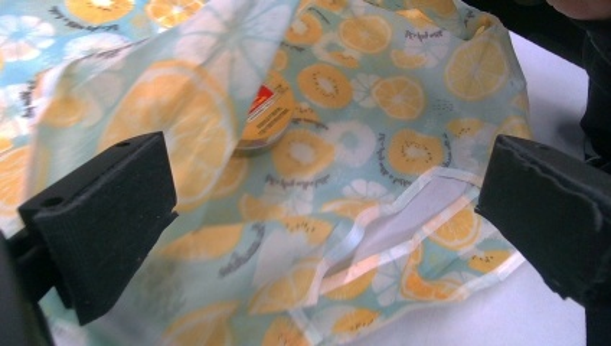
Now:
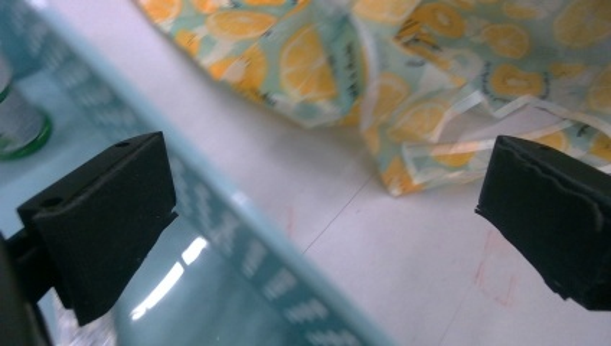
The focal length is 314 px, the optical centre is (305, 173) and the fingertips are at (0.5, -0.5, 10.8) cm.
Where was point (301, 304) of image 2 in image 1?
out of view
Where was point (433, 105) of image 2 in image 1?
[297, 267]
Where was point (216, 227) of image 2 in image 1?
out of view
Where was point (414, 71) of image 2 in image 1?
[248, 265]
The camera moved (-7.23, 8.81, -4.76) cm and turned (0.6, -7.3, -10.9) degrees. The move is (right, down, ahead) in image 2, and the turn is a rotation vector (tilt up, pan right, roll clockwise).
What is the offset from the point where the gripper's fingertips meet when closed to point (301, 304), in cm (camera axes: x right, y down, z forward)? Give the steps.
Match in image 1: out of view, so can't triangulate
Estimated depth: about 12.3 cm
Right of the camera = (x - centre x) * depth / focal length = (301 - 305) * 12.3 / 314 = -0.2 cm
Down from the camera = (y - centre y) * depth / focal length = (304 - 173) * 12.3 / 314 = 5.1 cm
From the fingertips = (right, down, depth) - fingertips = (-0.2, 5.1, 12.3) - (0.5, -0.5, 10.8) = (-0.7, 5.6, 1.5) cm
Between the fingers? no
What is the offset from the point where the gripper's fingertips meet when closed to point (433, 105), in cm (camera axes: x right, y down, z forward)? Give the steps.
Match in image 1: (297, 267)
Lens distortion: small
Without the rotation = (297, 267) rotated by (-0.6, 7.3, 10.9) degrees = (319, 271)
Parallax in y = 271 - 105 = 166 px
Pixels from centre = 271 - 173 = 98 px
Depth = (focal length * move down - pixels from centre * move ahead) / parallax = (314 * 8.81 - 98 * (-4.76)) / 166 = (2766.34 - (-466.48)) / 166 = 3232.82 / 166 = 19.5 cm
Right of the camera = (x - centre x) * depth / focal length = (433 - 305) * 19.5 / 314 = 7.9 cm
Down from the camera = (y - centre y) * depth / focal length = (105 - 173) * 19.5 / 314 = -4.2 cm
From the fingertips = (right, down, depth) - fingertips = (7.9, -4.2, 19.5) - (0.5, -0.5, 10.8) = (7.4, -3.7, 8.7) cm
Between the fingers? no
